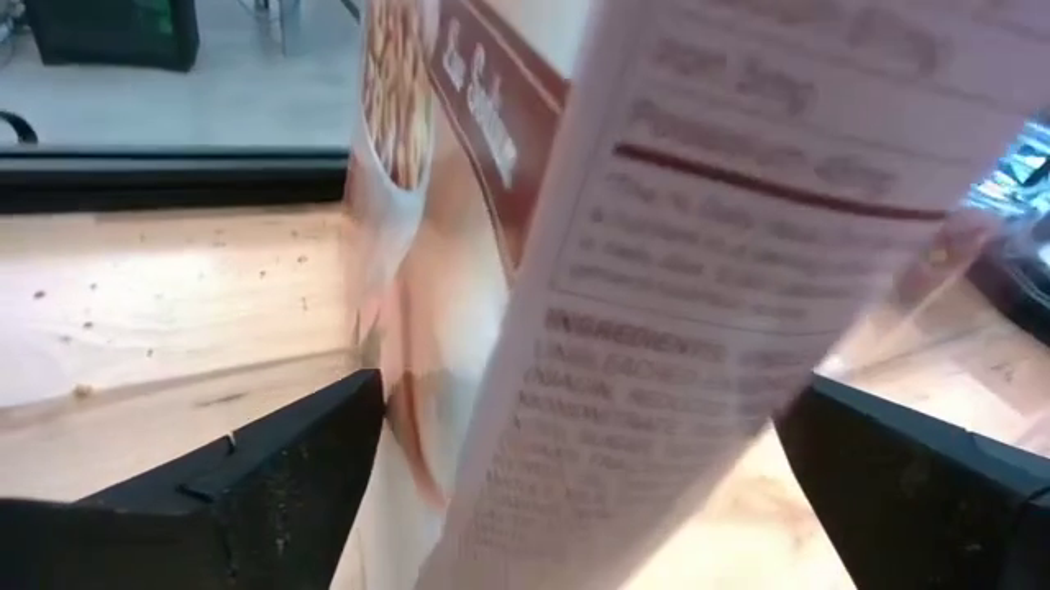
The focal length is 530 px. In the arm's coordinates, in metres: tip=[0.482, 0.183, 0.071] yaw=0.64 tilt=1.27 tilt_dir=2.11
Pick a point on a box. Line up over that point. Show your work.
Box: pixel (657, 295)
Spot straight below the gripper: (493, 557)
Offset right in the picture ≈ -0.009 m (measured parallel to the ground, though from here the point appears right of the landing spot)
Offset up in the picture ≈ -0.027 m (measured parallel to the ground, though from here the point appears above the landing spot)
Picture right, in the arm's axes = (cos(yaw), sin(yaw)) = (cos(0.64), sin(0.64)) = (0.802, 0.597)
Picture up, in the arm's axes = (-sin(yaw), cos(yaw)) = (-0.597, 0.802)
Move = offset right · picture right + offset up · picture up = -0.009 · (0.802, 0.597) + (-0.027) · (-0.597, 0.802) = (0.009, -0.027) m
Goal = tip + move = (0.482, 0.183) + (0.009, -0.027) = (0.491, 0.156) m
Length of the move = √(0.009² + (-0.027)²) = 0.028 m
Lined up already (within 0.02 m)? 0.028 ≥ 0.02, so no
